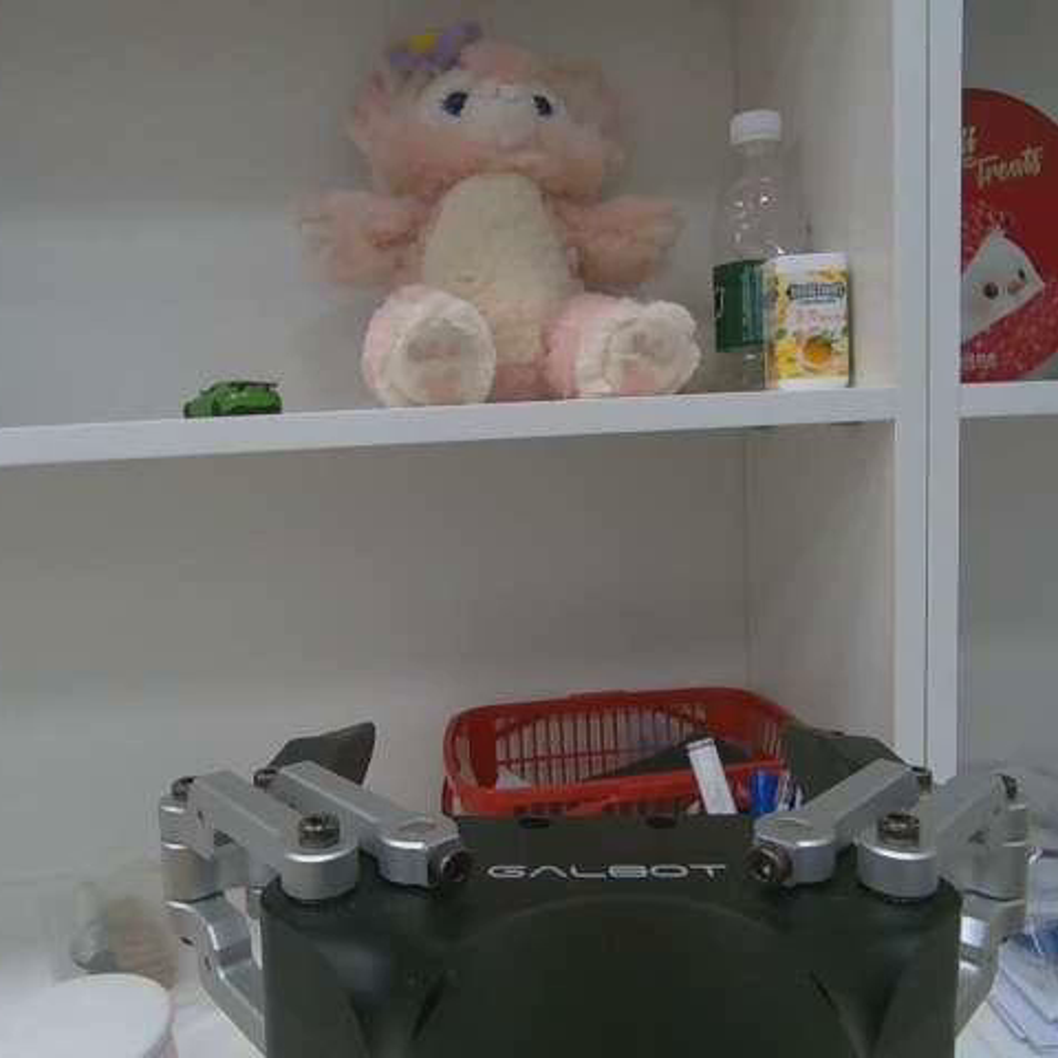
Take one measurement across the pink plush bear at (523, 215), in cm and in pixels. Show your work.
Actual size ~ 21.4 cm
Opposite edges: (318, 248), (638, 198)
Apparent size = sqrt((638 - 318)**2 + (248 - 198)**2) = 324 px
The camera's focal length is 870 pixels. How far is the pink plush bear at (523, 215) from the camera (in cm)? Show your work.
Depth = focal length * actual size / apparent size = 870 * 21.4 / 324 = 57.5 cm
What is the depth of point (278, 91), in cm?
64.1
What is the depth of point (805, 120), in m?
0.56
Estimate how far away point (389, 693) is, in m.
0.70
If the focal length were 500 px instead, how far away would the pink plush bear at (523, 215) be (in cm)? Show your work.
Depth = focal length * actual size / apparent size = 500 * 21.4 / 324 = 33.0 cm
